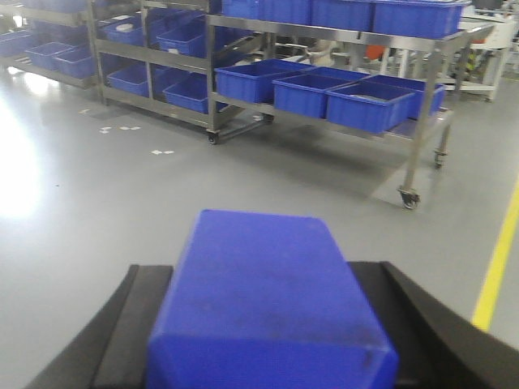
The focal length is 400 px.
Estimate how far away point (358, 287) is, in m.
0.09
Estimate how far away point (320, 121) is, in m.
2.22
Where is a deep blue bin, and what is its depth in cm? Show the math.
Location: (433, 19)
Edge pixels: (374, 19), (460, 19)
Span in pixels = 460 - 374 = 86 px
Physical span ≈ 40.6 cm
Depth = focal length * physical span / span in pixels = 400 * 40.6 / 86 = 188.8 cm
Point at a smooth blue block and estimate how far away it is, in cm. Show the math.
Location: (265, 309)
Edge pixels: (164, 299), (366, 299)
Span in pixels = 366 - 164 = 202 px
Physical span ≈ 4.1 cm
Depth = focal length * physical span / span in pixels = 400 * 4.1 / 202 = 8.1 cm
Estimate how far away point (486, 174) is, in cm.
250.7
